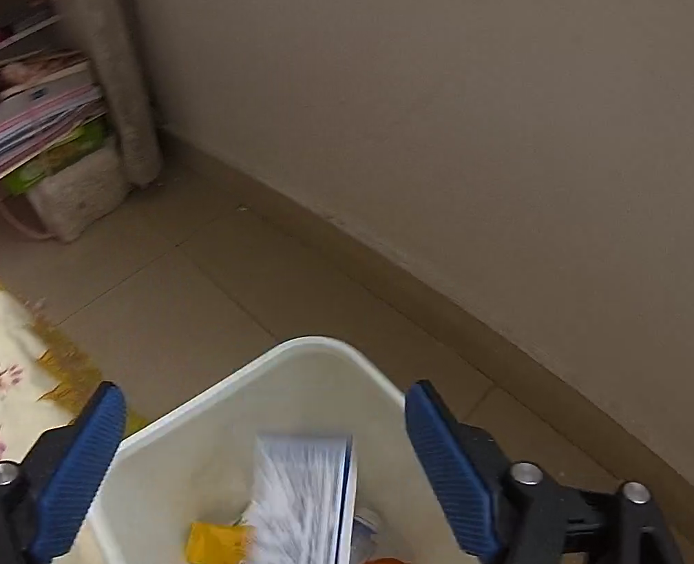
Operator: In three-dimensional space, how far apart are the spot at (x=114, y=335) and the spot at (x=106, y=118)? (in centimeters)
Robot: 47.5cm
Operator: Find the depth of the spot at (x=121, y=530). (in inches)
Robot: 9.1in
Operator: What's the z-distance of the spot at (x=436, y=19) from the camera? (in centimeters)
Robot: 35.4cm
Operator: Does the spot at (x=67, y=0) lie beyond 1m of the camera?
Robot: No
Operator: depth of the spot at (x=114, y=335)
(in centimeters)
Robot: 63.0cm
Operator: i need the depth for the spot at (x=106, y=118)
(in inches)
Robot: 29.4in
